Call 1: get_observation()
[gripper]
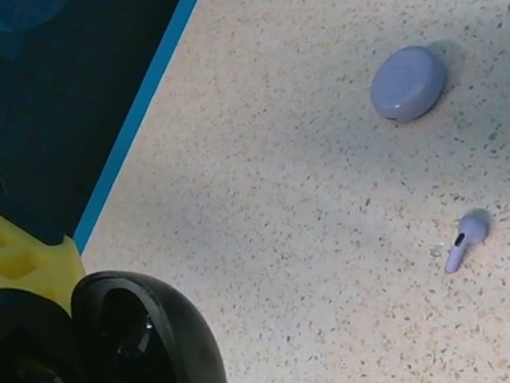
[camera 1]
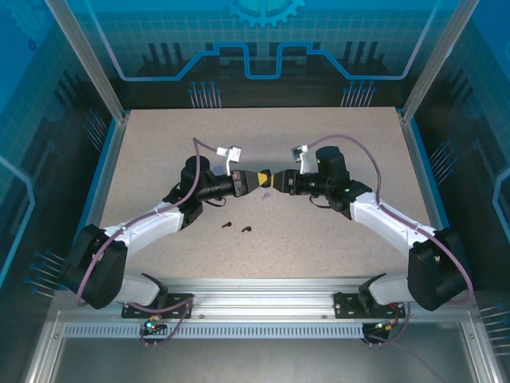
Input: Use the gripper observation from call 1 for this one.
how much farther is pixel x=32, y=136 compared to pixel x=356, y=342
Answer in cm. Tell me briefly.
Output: 36.2 cm.
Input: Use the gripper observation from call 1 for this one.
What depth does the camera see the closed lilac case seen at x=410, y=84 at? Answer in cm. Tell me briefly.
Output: Roughly 33.6 cm from the viewpoint.
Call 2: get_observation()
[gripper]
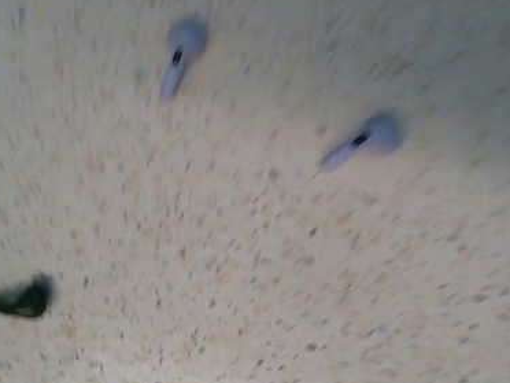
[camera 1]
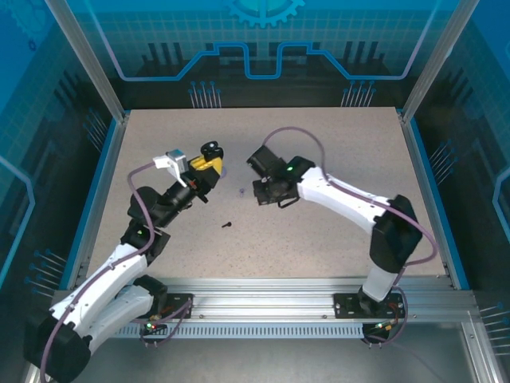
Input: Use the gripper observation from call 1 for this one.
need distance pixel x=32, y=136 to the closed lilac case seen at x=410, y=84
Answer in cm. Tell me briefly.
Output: It comes to 50.7 cm.
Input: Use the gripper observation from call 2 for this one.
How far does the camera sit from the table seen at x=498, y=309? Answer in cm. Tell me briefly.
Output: 21.2 cm.
